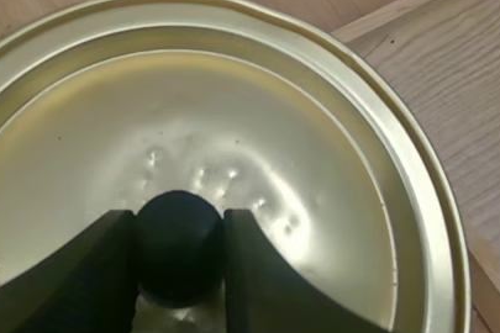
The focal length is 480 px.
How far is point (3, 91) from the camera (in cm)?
14.4
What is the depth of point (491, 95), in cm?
23.9
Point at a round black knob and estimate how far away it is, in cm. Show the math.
Location: (179, 241)
Edges: (175, 190), (186, 307)
Size in pixels = √((186 − 175)² + (307 − 190)²) = 118 px
Real size ≈ 2.8 cm
Depth = focal length × real size ÷ size in pixels = 480 × 2.8 ÷ 118 = 11.4 cm
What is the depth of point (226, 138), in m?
0.145
